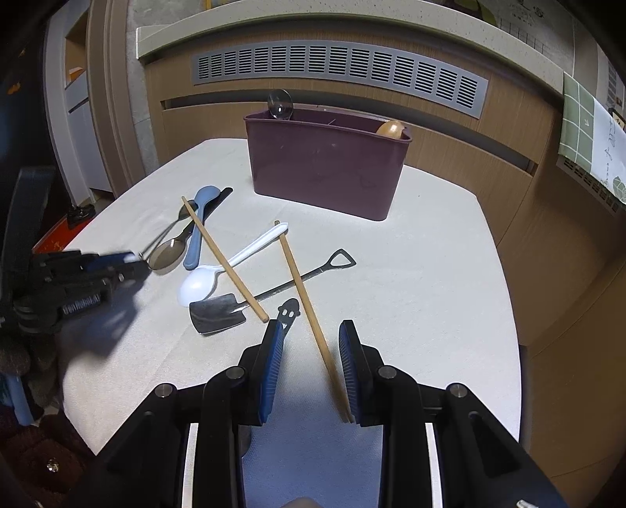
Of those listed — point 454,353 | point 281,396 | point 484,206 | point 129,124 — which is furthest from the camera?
point 129,124

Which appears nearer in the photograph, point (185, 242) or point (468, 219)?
point (185, 242)

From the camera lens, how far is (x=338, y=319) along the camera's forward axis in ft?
0.608

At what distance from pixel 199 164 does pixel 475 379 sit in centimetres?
49.7

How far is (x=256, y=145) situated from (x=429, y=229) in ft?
0.769

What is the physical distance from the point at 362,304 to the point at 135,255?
22.8cm

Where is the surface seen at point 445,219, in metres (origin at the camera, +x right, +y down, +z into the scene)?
(0.187, -0.065, 0.295)

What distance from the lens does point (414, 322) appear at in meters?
0.185

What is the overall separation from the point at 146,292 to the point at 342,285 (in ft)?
0.603

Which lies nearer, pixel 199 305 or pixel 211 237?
pixel 199 305

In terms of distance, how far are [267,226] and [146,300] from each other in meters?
0.150

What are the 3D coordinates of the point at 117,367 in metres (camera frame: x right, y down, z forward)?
(-0.158, 0.083, 0.135)

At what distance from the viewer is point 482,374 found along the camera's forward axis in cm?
14.9

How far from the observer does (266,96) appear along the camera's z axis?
1.300ft

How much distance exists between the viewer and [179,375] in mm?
143

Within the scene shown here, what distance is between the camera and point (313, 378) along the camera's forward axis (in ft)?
0.498

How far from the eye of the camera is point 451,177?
1.238 ft

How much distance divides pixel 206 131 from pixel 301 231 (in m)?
0.441

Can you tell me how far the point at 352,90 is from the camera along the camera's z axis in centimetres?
33.7

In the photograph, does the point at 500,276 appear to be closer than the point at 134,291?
No

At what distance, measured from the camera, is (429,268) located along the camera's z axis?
9.01 inches

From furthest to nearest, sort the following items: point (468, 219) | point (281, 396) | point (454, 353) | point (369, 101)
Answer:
point (369, 101) > point (468, 219) > point (454, 353) > point (281, 396)

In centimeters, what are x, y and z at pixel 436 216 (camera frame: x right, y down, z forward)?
(17.3, -6.7, 29.7)
